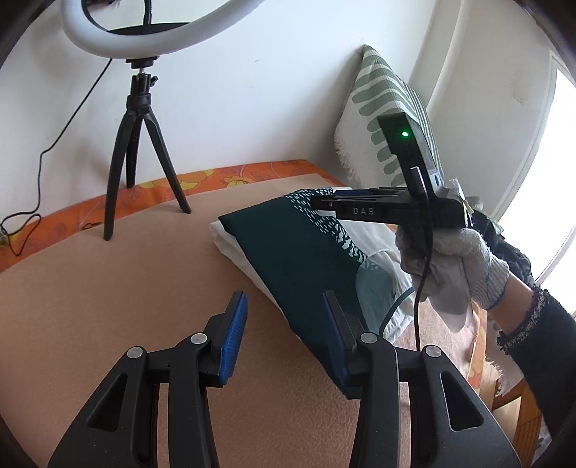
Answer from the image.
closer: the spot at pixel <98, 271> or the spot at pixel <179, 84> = The spot at pixel <98, 271>.
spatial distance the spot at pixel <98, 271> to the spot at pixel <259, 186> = 31.3cm.
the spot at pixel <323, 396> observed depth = 16.7cm.
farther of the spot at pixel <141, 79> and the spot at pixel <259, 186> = The spot at pixel <259, 186>.
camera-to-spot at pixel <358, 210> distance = 19.4cm.
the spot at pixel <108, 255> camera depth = 20.7cm.
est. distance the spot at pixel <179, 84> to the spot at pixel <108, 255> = 27.7cm.
